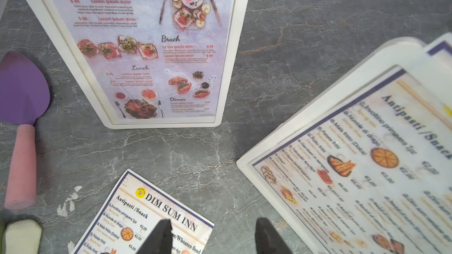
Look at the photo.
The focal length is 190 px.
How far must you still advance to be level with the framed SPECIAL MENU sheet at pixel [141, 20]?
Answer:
11.6 cm
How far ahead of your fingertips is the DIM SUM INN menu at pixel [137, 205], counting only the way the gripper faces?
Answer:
11.6 cm
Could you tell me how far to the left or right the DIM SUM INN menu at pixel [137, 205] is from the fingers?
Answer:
left: 9.6 cm
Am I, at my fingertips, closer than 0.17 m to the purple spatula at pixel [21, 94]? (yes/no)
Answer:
no
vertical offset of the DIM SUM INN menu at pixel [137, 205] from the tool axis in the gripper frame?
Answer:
down: 11.8 cm
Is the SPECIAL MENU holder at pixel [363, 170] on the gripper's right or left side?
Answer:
right
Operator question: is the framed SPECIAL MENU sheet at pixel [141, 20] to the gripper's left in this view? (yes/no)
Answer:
yes
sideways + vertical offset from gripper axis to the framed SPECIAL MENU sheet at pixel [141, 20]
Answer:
left: 5.8 cm, up: 8.8 cm
